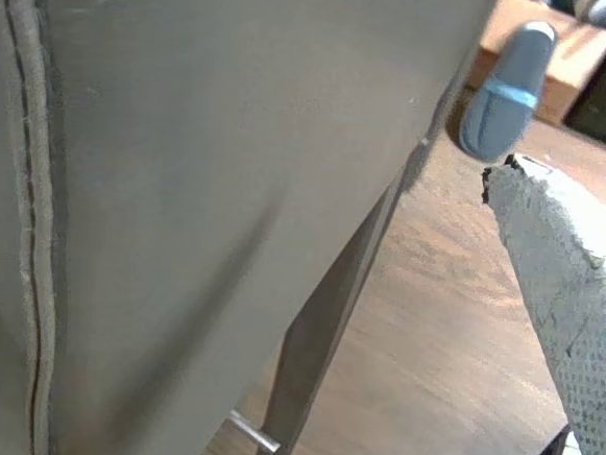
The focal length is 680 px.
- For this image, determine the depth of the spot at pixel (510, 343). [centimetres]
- Approximately 113.8 cm.
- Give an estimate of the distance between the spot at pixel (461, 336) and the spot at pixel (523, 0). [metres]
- Approximately 0.773 m.
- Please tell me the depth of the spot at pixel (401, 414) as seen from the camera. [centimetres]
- Approximately 98.0 cm.
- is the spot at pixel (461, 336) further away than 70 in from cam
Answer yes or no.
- No.
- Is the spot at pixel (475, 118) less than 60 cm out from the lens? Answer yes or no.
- No.
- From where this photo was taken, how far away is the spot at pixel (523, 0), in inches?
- Approximately 59.2 in.
